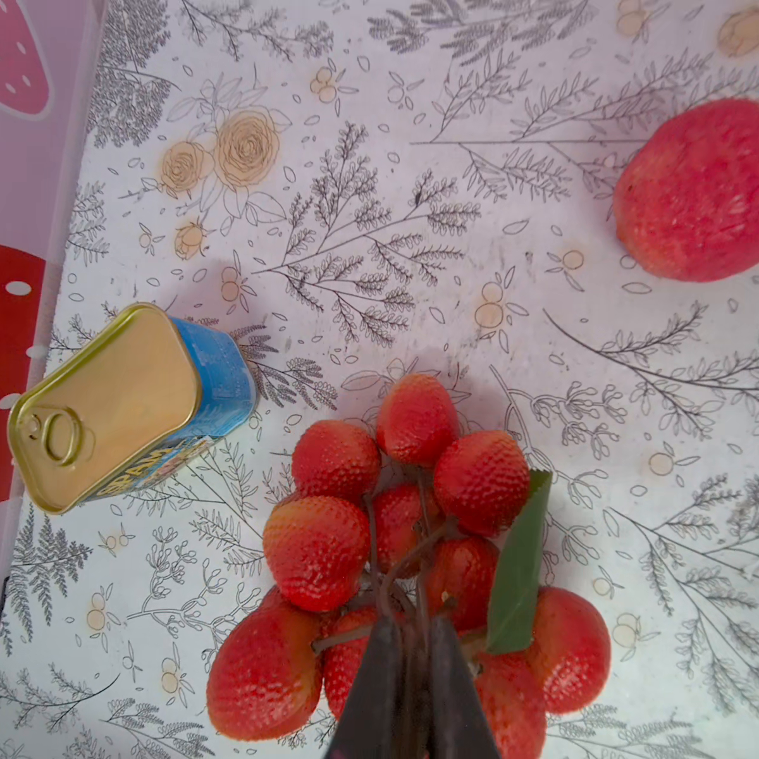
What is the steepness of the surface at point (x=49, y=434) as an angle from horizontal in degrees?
3 deg.
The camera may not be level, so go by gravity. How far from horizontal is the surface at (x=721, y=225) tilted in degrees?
33 deg.
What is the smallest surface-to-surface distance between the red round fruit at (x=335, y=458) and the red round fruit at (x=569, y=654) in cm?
6.9 cm.
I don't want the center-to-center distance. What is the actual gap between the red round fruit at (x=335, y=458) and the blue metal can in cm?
4.2 cm.
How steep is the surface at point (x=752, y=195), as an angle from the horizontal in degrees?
13 deg.
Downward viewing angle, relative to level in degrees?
71 deg.
